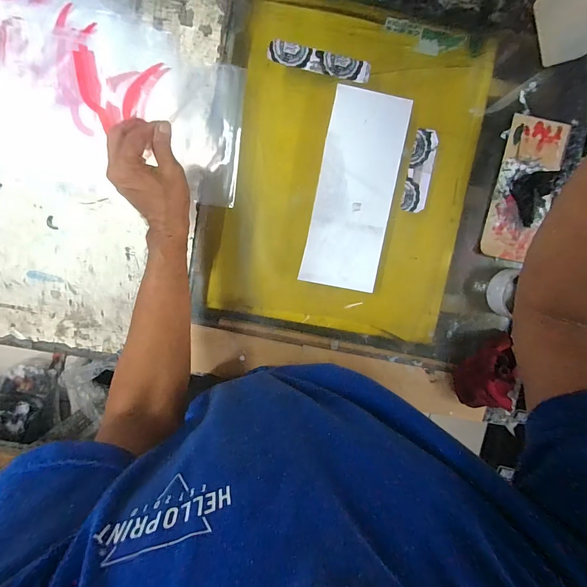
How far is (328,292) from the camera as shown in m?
0.583

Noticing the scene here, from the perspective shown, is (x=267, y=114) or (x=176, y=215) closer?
(x=176, y=215)

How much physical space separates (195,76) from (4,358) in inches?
55.93

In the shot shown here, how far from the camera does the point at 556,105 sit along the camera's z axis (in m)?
0.505

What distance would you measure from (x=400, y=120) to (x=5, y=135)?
56.6 centimetres

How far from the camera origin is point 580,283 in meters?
0.228

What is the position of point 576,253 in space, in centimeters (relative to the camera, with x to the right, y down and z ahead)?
(19.6, -2.8, 22.4)

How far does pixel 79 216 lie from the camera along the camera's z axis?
517mm

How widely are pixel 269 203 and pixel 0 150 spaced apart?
389 mm

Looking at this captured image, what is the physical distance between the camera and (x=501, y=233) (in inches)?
20.30

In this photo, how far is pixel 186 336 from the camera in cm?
41.6

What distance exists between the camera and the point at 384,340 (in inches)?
21.71

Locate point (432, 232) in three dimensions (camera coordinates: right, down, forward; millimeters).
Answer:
(239, -104, 562)

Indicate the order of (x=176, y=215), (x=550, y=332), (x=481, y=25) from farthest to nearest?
(x=481, y=25) > (x=176, y=215) > (x=550, y=332)

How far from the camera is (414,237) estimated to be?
1.854ft

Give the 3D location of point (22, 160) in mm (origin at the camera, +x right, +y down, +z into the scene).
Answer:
(-390, -192, 499)

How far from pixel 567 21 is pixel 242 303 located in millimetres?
609

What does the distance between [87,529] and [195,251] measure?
389 millimetres

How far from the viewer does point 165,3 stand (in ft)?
1.560

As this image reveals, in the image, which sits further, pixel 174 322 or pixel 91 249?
pixel 91 249

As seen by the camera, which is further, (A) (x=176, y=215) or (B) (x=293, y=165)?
(B) (x=293, y=165)

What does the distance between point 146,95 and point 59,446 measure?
1.510ft

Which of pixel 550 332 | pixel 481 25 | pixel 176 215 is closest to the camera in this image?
pixel 550 332
